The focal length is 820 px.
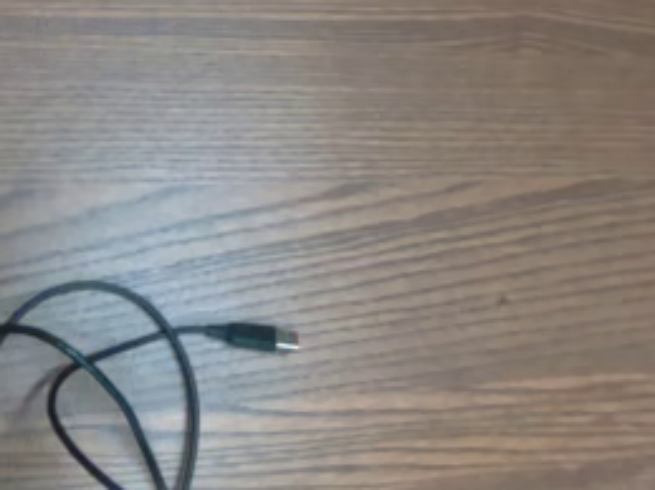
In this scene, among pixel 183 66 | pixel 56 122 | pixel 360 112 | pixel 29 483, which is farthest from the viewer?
pixel 360 112

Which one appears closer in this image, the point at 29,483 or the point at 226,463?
the point at 29,483

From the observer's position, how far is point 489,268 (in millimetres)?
504

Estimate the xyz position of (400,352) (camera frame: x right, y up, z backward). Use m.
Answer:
(0.040, -0.062, -0.477)

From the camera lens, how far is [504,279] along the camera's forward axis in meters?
0.507

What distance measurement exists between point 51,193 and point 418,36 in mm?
235

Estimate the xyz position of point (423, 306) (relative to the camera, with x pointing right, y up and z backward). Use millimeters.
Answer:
(54, -36, -486)

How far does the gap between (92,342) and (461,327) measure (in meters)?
0.214

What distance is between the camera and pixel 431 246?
49.2cm

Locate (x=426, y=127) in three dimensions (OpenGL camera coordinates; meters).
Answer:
(0.056, 0.068, -0.500)

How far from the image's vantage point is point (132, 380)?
42.0cm

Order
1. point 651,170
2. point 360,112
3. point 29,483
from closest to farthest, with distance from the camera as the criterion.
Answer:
point 29,483 → point 360,112 → point 651,170

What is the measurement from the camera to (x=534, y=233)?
51.8cm

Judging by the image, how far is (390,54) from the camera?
49.8cm

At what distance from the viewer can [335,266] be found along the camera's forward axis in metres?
0.469

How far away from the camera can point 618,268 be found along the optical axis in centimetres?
53.7

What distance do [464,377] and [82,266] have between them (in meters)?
0.229

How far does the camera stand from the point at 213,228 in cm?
44.6

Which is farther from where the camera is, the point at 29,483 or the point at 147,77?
the point at 147,77

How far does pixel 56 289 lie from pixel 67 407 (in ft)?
0.202

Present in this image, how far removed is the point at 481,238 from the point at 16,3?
0.293 m

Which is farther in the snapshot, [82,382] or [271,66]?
[271,66]

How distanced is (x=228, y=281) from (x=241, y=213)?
0.126ft
